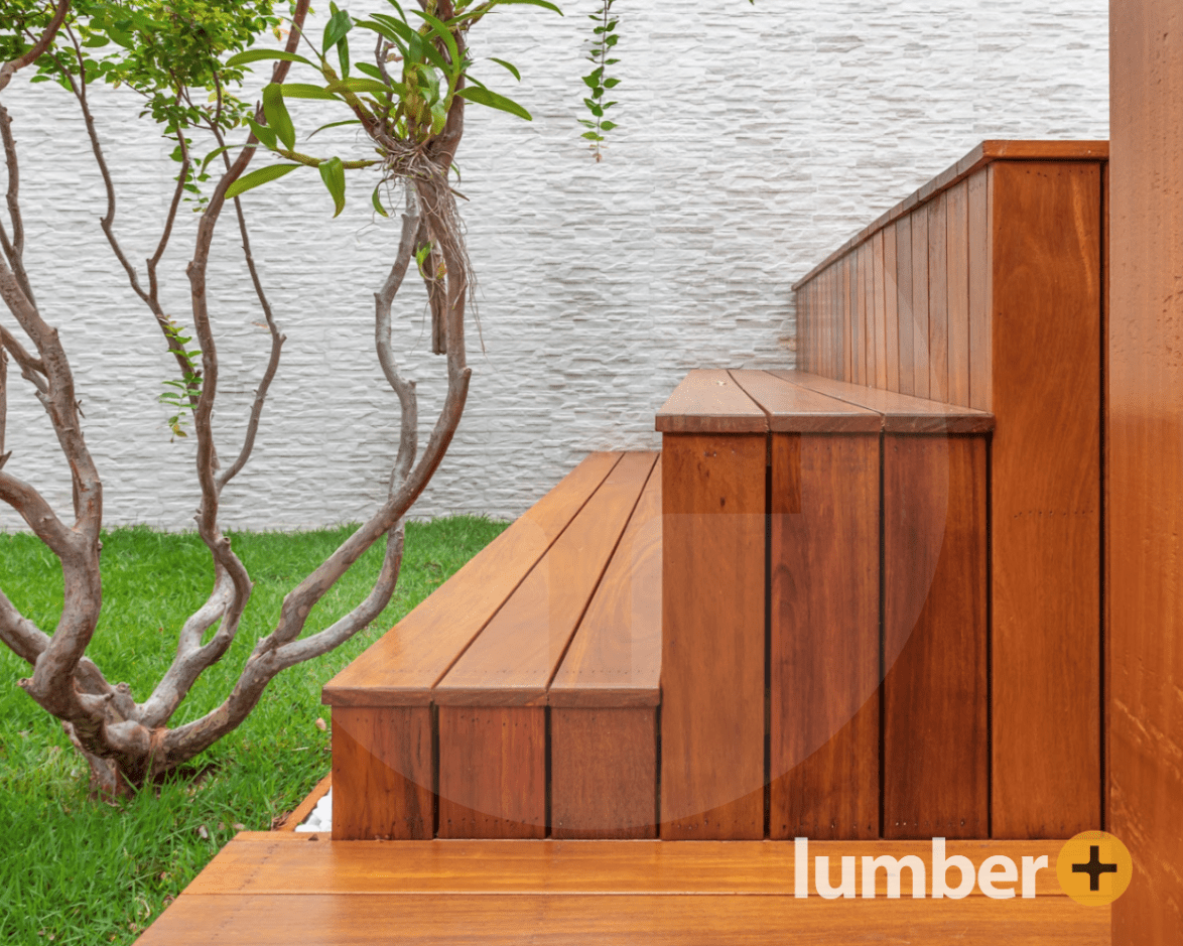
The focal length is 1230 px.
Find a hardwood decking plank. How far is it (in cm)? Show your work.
Position in the image: (559, 866)
Endpoints: (183, 896), (1056, 852)
Size in the image = √((1056 − 183)² + (896 − 852)²) = 874 px
Actual size ≈ 111.4 cm
Depth = focal length × actual size ÷ size in the image = 1230 × 111.4 ÷ 874 = 156.8 cm
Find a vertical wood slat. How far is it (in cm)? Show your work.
Position in the image: (1047, 498)
Endpoints: (1047, 167), (1047, 834)
Size in the image = 834 − 167 = 667 px
Actual size ≈ 88.7 cm
Depth = focal length × actual size ÷ size in the image = 1230 × 88.7 ÷ 667 = 163.6 cm
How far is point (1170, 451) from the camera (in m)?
1.03
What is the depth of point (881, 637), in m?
1.64
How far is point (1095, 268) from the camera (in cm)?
163.7
